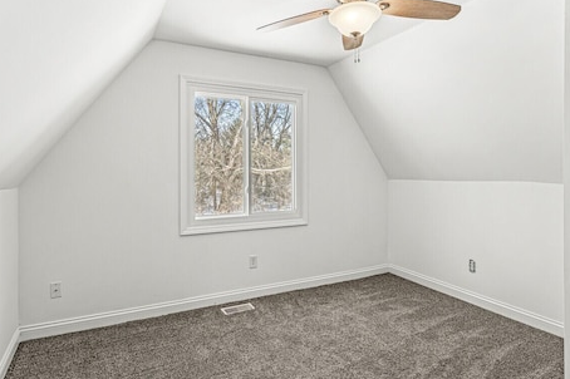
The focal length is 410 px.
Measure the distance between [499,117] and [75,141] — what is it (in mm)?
3153

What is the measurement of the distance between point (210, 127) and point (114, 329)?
1824mm

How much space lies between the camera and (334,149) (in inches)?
166

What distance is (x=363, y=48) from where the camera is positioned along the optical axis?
11.3 ft

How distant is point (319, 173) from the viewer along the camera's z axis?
414cm

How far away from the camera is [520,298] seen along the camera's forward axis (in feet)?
10.8

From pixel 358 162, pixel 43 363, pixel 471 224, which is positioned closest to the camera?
pixel 43 363

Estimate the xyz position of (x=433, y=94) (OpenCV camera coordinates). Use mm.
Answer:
(1203, -770, 3254)

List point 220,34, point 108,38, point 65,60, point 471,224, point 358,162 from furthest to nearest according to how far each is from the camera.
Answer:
point 358,162
point 471,224
point 220,34
point 108,38
point 65,60

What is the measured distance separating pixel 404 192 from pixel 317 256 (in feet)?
3.90

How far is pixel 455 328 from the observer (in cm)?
312

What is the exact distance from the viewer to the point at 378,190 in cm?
454

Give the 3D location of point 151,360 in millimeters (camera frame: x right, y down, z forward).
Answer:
(-853, 1087, 2637)

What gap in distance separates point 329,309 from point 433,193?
1.57 m

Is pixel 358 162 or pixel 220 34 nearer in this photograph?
pixel 220 34

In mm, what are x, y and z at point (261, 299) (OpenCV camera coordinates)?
(-215, 1006, 3793)

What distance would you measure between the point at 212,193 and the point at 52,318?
1.55 m

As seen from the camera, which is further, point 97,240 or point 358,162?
point 358,162

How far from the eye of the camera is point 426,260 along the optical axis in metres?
4.17

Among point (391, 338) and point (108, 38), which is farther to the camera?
point (391, 338)

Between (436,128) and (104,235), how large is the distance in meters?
2.89

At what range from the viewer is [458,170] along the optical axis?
3.69m

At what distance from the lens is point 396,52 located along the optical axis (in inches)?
127
